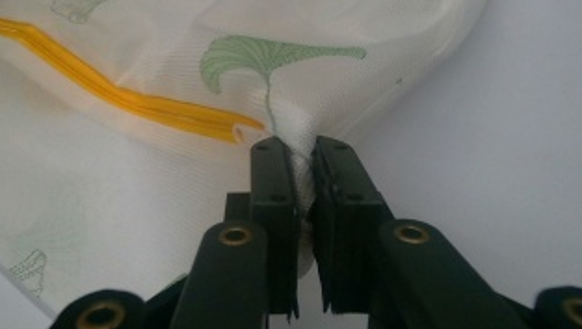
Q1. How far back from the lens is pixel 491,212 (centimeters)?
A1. 15.5 cm.

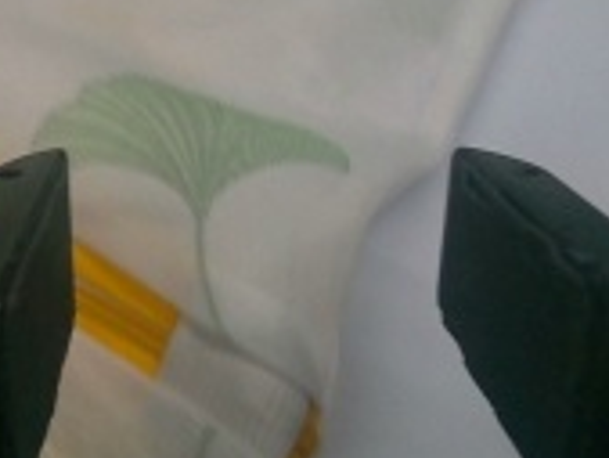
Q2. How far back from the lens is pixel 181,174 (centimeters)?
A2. 17.6 cm.

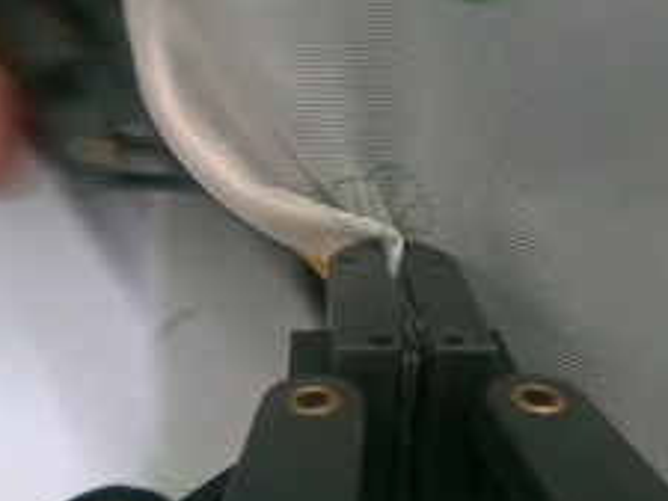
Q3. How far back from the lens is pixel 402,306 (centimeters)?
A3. 9.2 cm.

